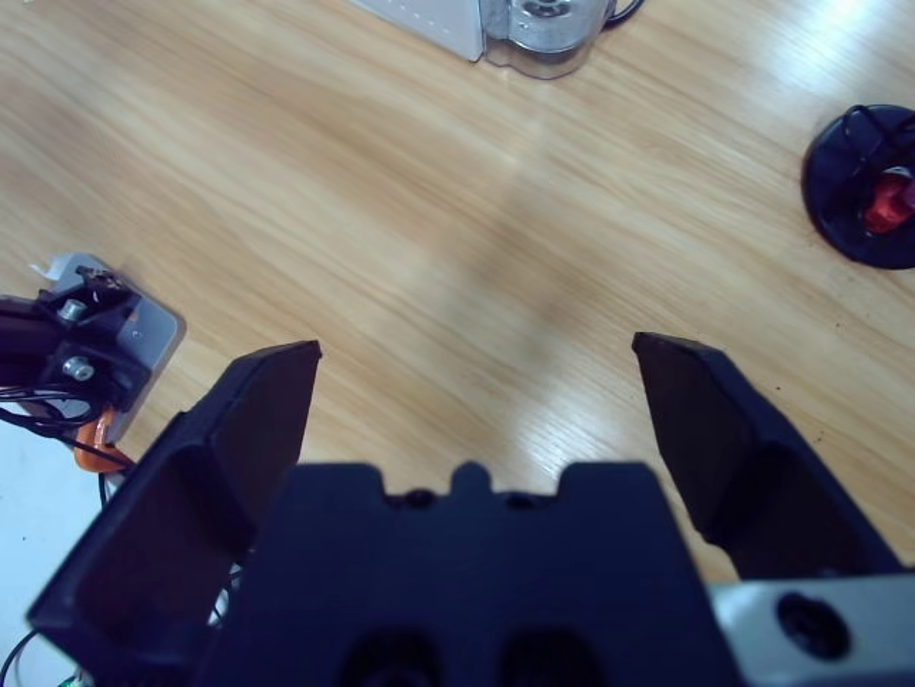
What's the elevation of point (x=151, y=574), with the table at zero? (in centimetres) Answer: 23.8
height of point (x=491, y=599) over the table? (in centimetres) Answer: 25.1
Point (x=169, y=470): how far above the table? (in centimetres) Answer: 23.3
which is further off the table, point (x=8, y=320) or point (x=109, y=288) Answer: point (x=8, y=320)
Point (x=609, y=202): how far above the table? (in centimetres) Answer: 0.0
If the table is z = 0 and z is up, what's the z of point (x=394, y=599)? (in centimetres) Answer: 25.2
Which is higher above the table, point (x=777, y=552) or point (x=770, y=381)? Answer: point (x=777, y=552)
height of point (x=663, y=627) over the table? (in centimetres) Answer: 25.2
